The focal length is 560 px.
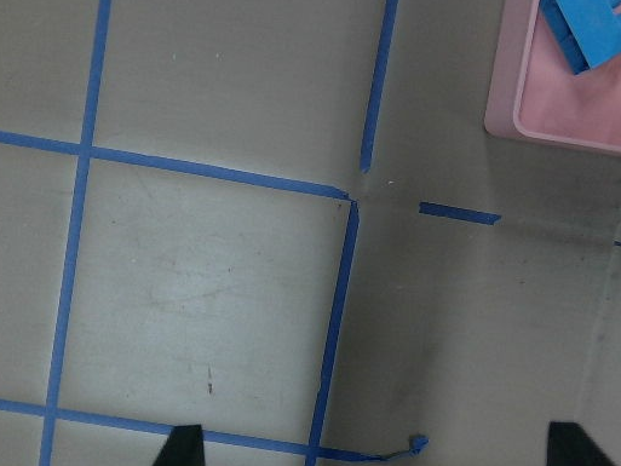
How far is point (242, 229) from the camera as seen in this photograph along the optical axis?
501mm

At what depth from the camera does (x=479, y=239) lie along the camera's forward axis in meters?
0.499

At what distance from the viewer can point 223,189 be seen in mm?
497

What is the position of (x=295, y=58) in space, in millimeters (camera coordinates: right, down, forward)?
(-12, -150, 484)

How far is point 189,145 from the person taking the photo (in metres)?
0.493

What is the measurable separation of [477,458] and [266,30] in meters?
0.432

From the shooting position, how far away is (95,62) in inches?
19.13

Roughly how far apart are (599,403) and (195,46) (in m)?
0.489

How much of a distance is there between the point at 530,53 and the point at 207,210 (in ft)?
1.031

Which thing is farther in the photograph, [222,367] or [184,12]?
[222,367]

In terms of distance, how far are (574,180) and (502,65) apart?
5.06 inches

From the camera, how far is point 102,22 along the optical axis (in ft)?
1.582

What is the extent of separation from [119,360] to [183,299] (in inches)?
3.18

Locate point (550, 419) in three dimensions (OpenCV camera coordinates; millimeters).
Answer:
(224, 174, 517)

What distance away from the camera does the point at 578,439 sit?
0.130 metres

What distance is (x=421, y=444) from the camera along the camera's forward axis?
520 millimetres

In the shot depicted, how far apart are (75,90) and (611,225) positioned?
0.488 m

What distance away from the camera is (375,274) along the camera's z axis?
19.83 inches

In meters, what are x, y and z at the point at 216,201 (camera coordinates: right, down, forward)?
(-0.083, -0.028, 0.498)
